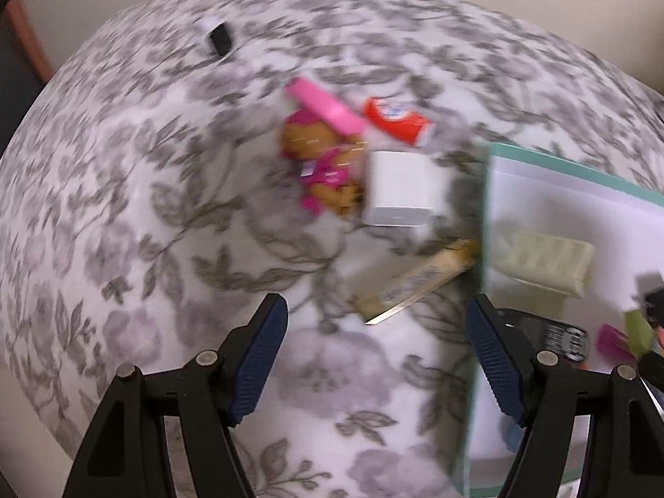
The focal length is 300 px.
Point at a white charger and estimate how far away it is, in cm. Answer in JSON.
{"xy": [398, 177], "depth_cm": 18.5}
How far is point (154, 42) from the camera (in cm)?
30.0
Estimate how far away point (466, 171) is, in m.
0.223
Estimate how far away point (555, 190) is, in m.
0.218
